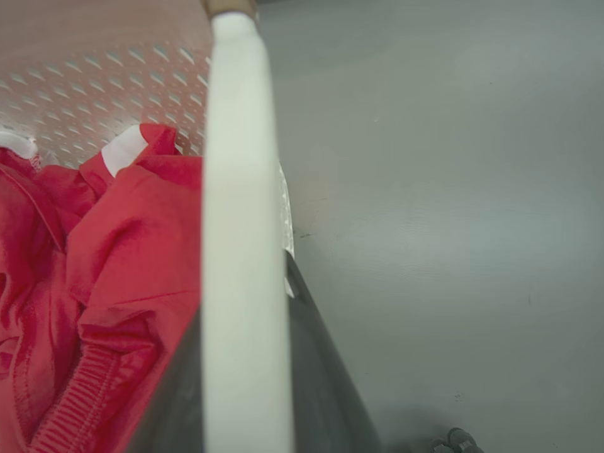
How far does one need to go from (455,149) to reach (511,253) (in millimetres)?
116

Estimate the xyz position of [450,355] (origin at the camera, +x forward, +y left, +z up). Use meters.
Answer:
(0.305, -0.143, -0.125)

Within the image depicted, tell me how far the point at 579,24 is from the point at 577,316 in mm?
304

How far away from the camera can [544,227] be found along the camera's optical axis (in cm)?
32.0

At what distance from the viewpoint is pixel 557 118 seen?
1.128 ft

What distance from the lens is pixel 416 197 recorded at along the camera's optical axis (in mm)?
325

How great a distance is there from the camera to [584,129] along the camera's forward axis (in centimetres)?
33.8

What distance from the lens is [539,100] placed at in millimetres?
350

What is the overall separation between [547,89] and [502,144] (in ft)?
0.251

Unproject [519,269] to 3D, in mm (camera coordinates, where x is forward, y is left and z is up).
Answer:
(314, -208, -42)

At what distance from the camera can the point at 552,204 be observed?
32.6 centimetres

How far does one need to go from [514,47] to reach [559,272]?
242 mm

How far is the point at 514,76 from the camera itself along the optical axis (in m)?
0.358

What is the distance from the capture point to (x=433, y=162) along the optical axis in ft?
1.093

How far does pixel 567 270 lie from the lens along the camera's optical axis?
0.307 meters

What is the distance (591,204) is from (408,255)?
18.0 centimetres

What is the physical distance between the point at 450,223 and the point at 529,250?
76 millimetres

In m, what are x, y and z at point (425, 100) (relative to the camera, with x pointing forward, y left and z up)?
(0.345, -0.126, 0.130)
